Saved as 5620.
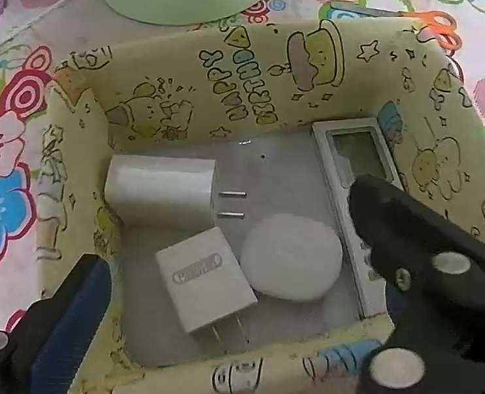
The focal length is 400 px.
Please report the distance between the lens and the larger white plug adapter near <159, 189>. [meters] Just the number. 0.198
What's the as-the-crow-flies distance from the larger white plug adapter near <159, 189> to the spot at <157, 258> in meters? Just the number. 0.037
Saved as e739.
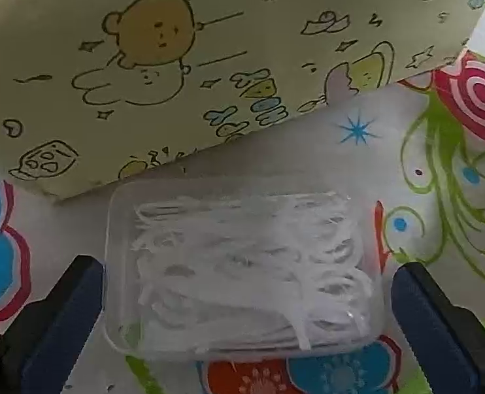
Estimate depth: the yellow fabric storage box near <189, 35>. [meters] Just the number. 0.088
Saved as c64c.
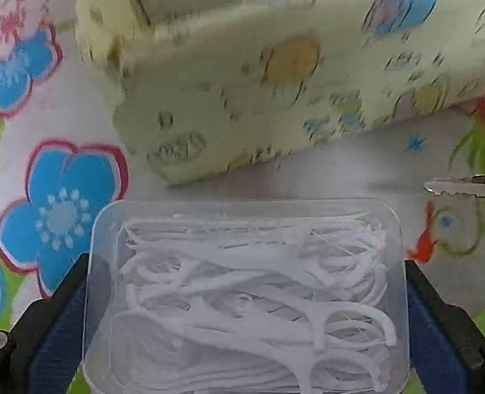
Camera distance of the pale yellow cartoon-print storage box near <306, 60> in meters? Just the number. 0.122
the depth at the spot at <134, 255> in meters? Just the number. 0.115
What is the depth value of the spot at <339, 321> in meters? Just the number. 0.103
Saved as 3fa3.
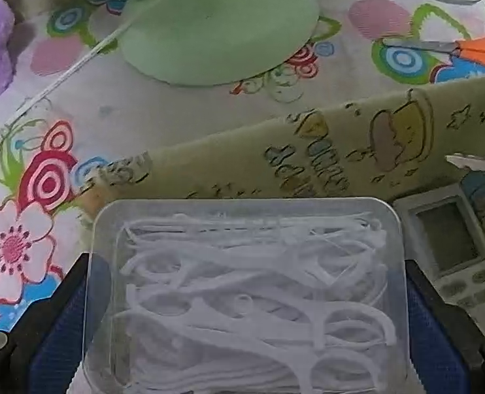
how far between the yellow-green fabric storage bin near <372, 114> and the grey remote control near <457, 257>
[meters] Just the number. 0.095
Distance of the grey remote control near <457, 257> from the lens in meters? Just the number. 0.184
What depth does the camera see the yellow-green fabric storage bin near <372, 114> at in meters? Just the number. 0.148
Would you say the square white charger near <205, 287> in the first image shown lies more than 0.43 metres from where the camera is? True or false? False
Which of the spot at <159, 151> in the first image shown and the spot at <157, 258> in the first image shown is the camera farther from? spot at <159, 151> in the first image shown
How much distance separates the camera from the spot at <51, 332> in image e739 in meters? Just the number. 0.080
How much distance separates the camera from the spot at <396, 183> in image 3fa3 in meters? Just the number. 0.192
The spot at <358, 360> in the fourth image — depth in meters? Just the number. 0.098
